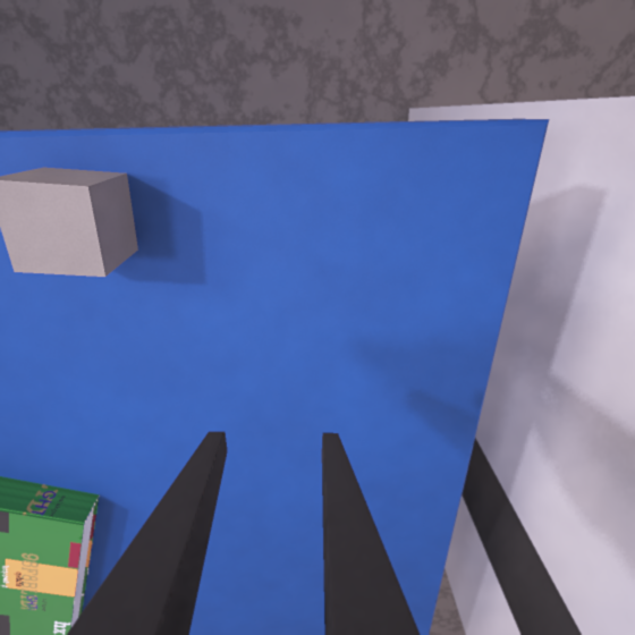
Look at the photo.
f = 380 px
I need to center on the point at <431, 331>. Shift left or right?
right
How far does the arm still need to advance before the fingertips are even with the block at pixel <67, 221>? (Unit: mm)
51 mm
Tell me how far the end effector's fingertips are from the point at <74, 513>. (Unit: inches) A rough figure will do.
8 in
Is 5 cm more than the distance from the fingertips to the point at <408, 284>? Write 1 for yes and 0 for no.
0
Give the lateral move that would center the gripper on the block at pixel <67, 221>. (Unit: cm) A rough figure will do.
left by 7 cm
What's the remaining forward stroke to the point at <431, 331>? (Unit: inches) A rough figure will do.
3 in
